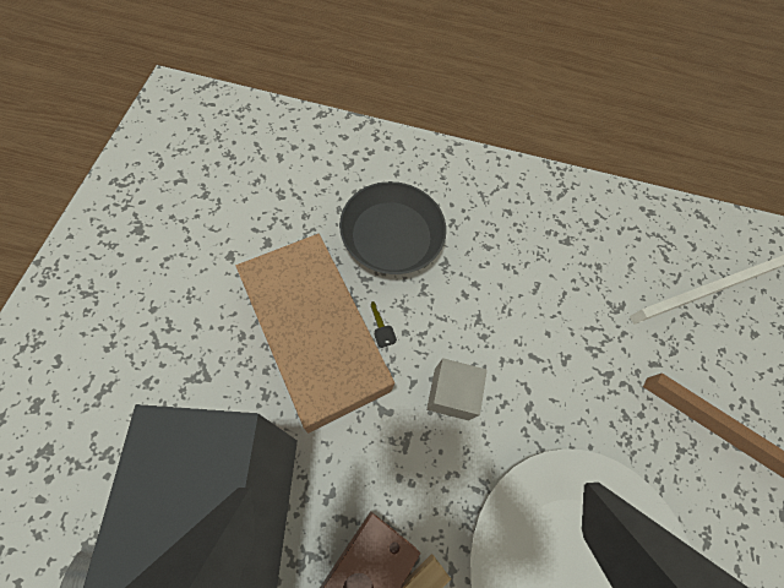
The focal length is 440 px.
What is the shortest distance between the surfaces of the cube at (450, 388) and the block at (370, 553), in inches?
3.9 inches
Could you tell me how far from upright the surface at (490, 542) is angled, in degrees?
66°
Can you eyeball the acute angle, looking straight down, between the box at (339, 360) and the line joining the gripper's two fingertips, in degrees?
64°
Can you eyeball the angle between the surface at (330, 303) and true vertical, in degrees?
90°
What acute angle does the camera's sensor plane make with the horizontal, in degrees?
23°
